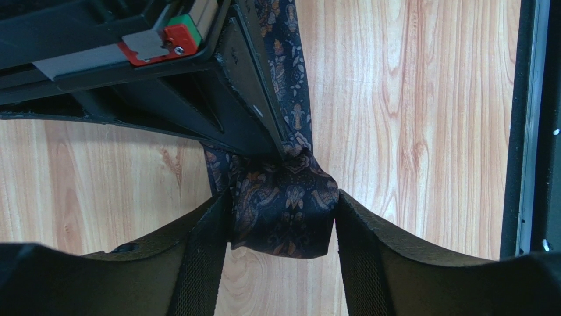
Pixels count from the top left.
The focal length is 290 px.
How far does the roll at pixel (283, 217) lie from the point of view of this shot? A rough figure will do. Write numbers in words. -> one hundred twenty-eight millimetres
